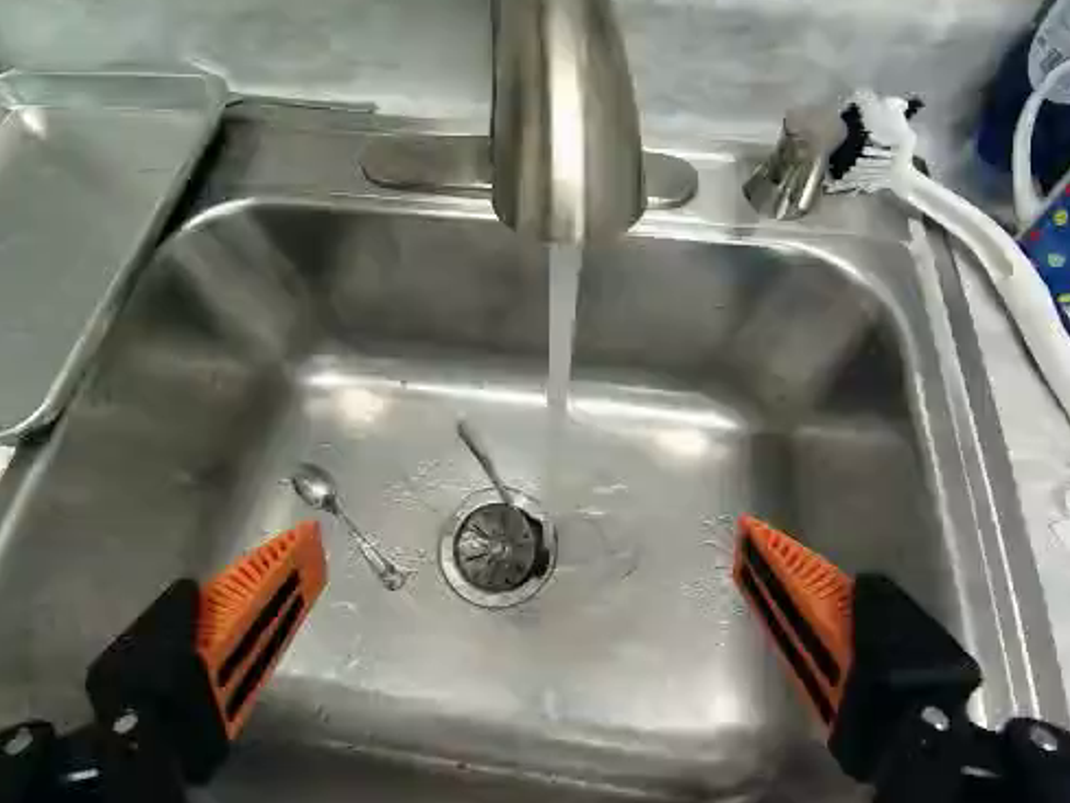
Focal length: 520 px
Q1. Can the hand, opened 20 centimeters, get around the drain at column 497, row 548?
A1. Yep

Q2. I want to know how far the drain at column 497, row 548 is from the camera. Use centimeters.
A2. 50.6 centimeters

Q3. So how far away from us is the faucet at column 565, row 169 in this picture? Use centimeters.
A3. 16.1 centimeters

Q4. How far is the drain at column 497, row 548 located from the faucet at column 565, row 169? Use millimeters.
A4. 403 millimeters

